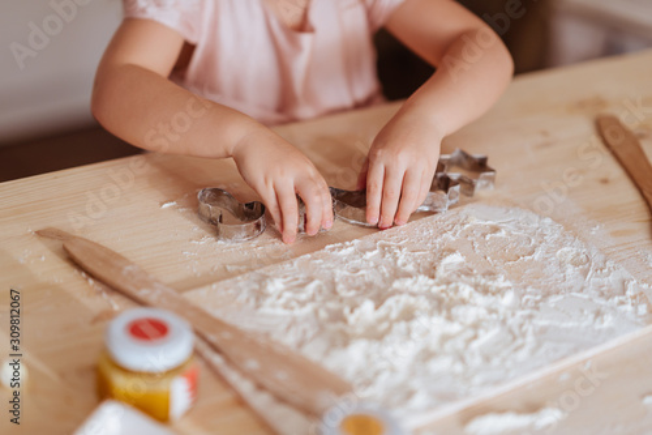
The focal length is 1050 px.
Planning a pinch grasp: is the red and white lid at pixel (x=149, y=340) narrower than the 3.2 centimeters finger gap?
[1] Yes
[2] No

[2] No

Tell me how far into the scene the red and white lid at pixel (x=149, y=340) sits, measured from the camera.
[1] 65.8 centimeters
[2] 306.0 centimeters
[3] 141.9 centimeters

[1] 65.8 centimeters

